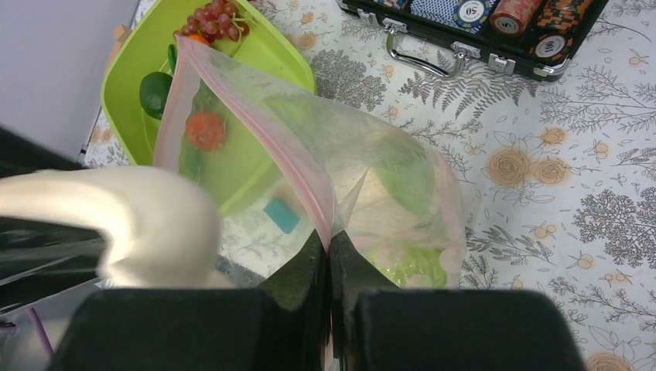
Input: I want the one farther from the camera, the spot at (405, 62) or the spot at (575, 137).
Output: spot at (405, 62)
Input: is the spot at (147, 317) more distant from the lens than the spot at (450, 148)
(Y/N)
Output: N
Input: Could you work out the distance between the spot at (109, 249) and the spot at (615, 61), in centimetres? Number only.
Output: 47.2
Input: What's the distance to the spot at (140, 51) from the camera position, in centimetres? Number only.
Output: 55.1
